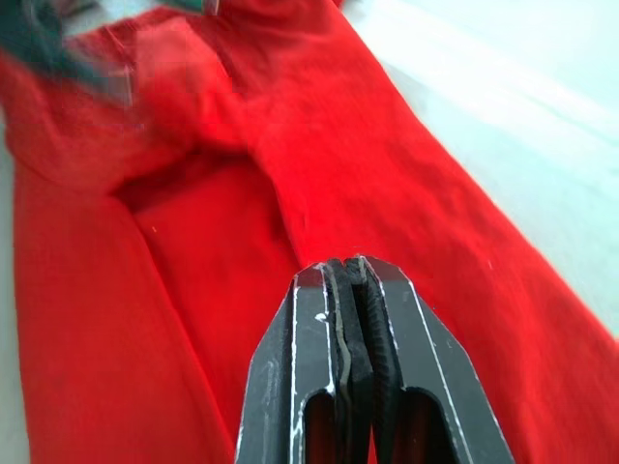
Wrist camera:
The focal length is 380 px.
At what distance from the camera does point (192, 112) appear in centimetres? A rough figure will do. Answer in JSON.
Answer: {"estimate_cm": 17}
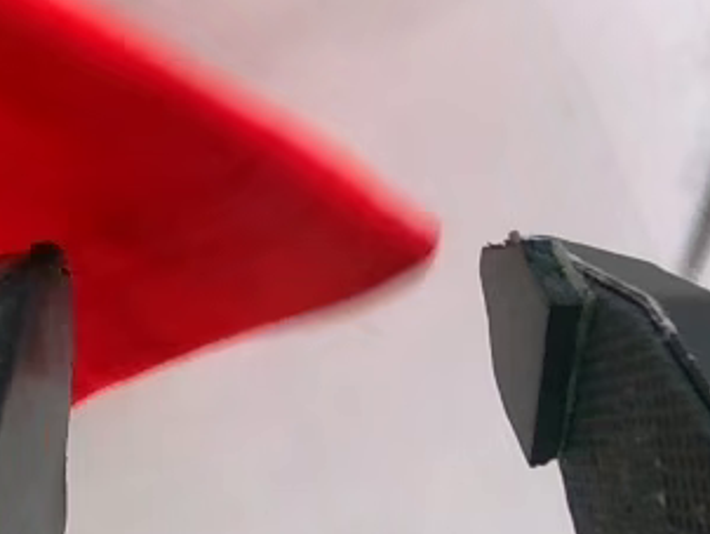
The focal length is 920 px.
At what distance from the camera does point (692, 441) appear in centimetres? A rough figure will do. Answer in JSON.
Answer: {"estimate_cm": 7}
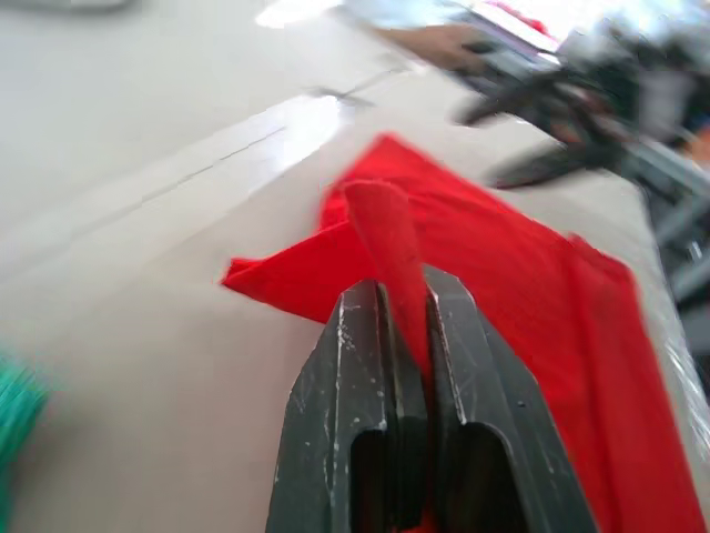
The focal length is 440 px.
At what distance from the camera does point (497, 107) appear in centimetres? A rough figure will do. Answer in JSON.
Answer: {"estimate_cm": 32}
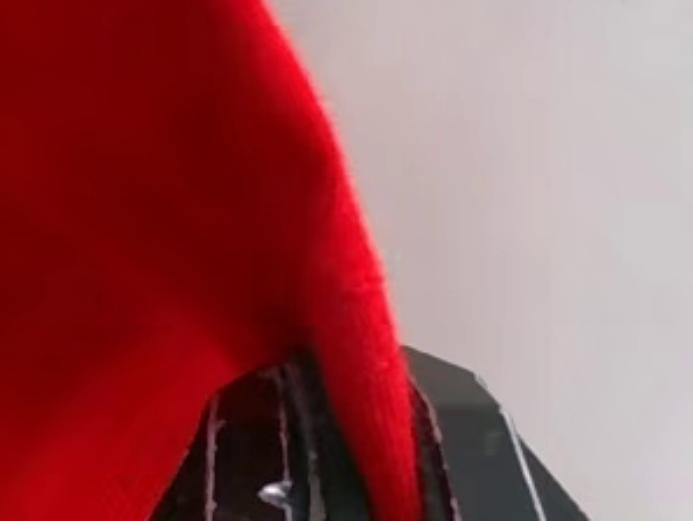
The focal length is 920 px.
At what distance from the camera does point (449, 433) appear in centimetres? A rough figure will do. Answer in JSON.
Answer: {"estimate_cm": 7}
